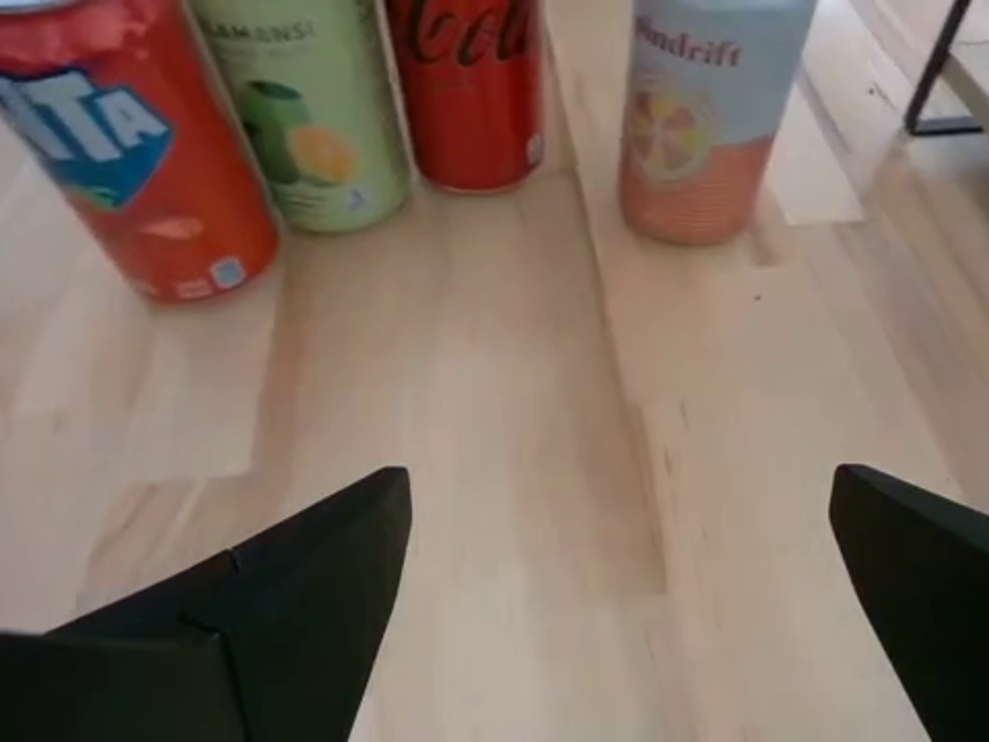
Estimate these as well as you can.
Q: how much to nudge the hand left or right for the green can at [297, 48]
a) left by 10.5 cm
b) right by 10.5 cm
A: a)
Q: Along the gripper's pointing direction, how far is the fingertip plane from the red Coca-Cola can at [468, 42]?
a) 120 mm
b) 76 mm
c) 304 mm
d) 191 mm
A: d)
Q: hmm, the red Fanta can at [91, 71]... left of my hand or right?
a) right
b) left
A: b)
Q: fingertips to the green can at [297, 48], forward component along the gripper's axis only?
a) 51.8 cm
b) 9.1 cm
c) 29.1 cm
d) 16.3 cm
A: d)
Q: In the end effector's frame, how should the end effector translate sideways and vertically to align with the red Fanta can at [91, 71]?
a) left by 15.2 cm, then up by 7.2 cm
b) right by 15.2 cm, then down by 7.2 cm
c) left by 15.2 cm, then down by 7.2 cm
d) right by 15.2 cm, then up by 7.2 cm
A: a)
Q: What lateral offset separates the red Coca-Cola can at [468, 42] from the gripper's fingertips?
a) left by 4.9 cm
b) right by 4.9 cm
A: a)
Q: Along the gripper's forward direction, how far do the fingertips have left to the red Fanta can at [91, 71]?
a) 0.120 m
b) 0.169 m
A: a)
